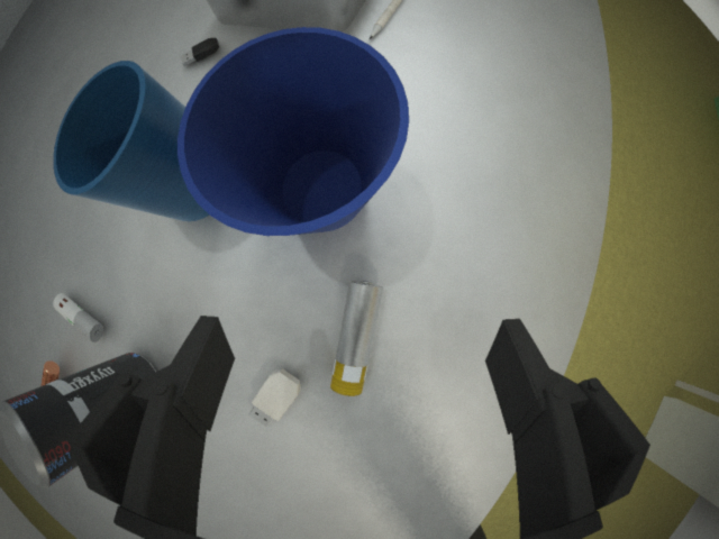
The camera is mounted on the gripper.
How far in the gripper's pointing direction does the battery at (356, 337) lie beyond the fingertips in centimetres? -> 5.0 centimeters
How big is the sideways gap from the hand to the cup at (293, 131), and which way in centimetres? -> Left 3.9 centimeters
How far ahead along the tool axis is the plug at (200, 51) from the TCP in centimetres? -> 18.2 centimeters
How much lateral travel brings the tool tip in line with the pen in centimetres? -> Right 1.9 centimeters
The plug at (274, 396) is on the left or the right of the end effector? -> Left
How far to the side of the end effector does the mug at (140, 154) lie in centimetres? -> Left 9.4 centimeters
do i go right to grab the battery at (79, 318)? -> No
